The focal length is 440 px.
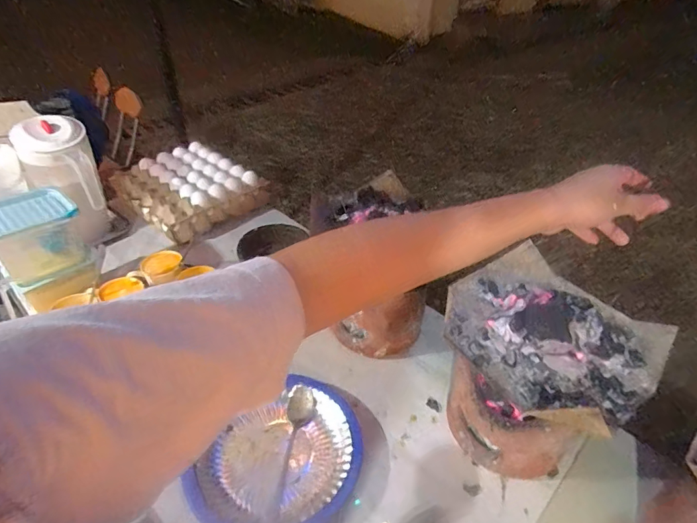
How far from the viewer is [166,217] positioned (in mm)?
1031

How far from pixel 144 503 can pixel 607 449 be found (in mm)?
700

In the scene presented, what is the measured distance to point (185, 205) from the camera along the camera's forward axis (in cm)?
106.0

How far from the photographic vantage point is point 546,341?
542mm

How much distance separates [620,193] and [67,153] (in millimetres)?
974

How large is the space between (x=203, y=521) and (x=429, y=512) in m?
0.308

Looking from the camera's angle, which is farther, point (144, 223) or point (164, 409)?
point (144, 223)

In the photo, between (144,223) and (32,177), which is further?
(144,223)

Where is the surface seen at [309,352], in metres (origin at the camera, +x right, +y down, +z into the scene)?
(-0.074, 0.171, 0.823)

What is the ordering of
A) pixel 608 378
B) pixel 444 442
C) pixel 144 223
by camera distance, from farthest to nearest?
pixel 144 223 → pixel 444 442 → pixel 608 378

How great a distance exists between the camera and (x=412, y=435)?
27.83 inches

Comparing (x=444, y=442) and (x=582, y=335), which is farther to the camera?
(x=444, y=442)

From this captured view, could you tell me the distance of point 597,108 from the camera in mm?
1067

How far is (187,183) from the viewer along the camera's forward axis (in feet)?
3.594

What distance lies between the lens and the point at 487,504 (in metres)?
0.626

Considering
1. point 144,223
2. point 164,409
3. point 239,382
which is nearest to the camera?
point 164,409

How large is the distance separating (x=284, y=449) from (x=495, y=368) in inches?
13.60

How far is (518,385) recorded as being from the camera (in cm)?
51.9

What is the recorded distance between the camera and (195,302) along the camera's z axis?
25.6cm

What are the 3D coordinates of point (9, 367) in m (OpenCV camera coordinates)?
(-0.142, 0.044, 0.183)

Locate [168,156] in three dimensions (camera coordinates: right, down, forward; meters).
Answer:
(-0.489, -0.284, 1.196)

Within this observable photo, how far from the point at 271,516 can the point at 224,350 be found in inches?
17.25

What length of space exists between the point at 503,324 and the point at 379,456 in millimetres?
285
